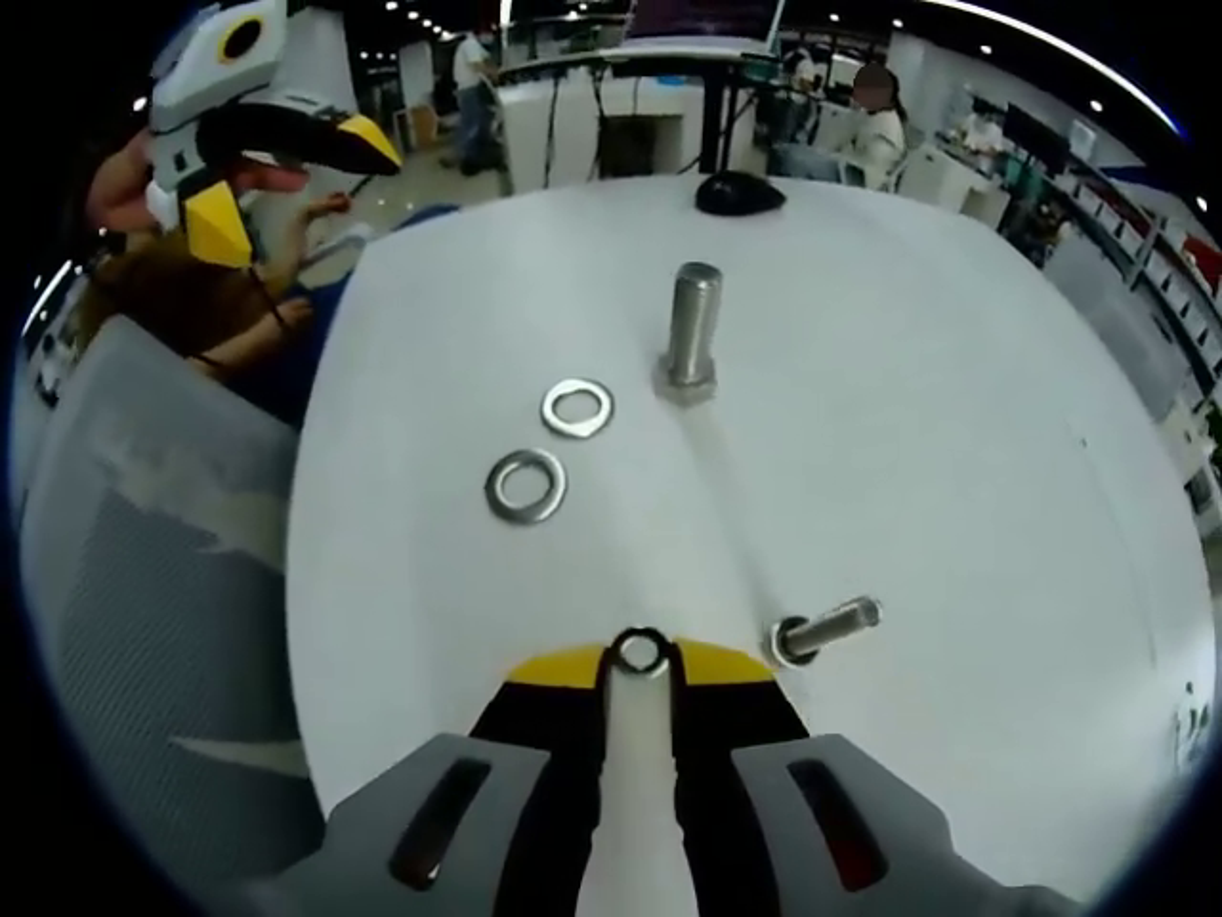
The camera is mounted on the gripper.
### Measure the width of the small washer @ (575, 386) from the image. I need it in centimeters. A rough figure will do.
Roughly 4 centimeters.

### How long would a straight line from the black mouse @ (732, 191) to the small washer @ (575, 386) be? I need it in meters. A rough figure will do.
approx 0.27 meters

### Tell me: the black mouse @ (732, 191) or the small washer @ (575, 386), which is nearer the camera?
The small washer is nearer.

